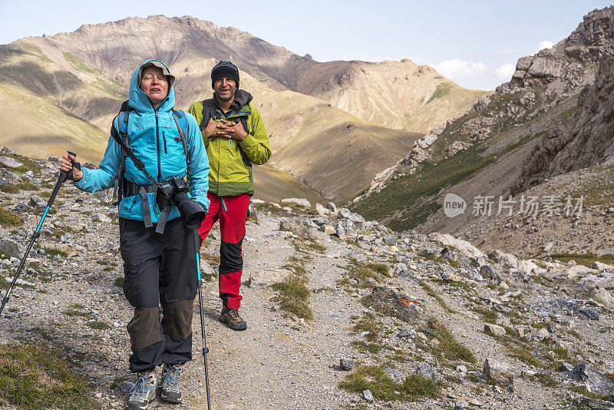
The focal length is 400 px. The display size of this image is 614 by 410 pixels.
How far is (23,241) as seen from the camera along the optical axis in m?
10.6

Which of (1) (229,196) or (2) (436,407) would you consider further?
(1) (229,196)

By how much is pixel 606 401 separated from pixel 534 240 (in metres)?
31.4

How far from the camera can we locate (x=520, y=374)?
28.6ft

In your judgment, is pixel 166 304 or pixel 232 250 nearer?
pixel 166 304

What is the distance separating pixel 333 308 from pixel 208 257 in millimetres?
4559

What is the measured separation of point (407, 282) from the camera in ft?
46.6

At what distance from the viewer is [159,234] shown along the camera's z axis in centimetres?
511

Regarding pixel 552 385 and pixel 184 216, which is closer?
pixel 184 216

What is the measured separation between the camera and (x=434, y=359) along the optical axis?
838 cm

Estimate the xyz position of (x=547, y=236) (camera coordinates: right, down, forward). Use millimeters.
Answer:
(20699, 2740, 34750)

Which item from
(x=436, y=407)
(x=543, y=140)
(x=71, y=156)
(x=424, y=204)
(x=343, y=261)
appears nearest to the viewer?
(x=71, y=156)

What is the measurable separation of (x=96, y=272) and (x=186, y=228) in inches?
226

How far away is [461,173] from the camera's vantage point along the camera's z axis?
78.6m

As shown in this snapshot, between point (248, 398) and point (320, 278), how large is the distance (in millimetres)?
6999

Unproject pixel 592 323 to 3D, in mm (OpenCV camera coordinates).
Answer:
(10307, 4286, 14602)

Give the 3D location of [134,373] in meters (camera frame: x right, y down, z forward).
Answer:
(-2.45, 2.40, 5.75)

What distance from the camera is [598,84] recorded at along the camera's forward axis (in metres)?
48.5

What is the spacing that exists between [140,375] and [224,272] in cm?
294

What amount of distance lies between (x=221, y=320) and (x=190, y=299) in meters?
3.17

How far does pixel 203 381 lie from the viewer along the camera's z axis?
611 cm

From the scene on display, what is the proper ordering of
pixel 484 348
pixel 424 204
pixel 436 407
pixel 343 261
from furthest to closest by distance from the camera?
1. pixel 424 204
2. pixel 343 261
3. pixel 484 348
4. pixel 436 407

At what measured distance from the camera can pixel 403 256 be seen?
17.7 meters
